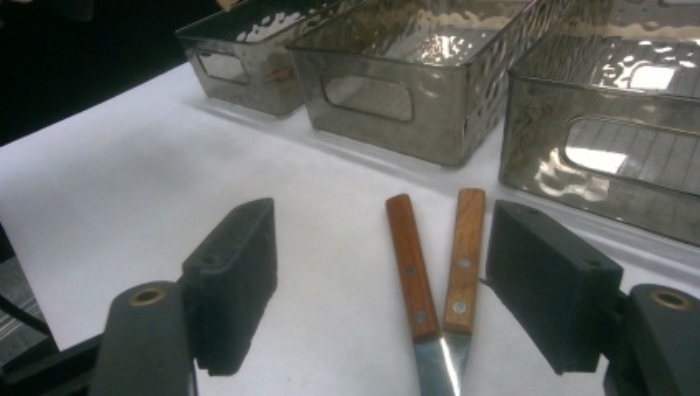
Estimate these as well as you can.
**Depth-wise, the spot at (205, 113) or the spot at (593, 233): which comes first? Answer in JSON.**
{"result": "spot at (593, 233)"}

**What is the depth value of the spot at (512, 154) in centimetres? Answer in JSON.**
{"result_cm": 21}

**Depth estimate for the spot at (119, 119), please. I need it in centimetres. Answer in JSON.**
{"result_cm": 43}

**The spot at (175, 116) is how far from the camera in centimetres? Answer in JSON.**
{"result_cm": 41}

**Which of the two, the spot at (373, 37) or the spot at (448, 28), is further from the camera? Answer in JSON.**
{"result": "spot at (448, 28)"}

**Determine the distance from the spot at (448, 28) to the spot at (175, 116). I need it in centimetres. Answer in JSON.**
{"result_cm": 35}

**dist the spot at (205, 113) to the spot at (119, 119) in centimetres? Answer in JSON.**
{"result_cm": 12}

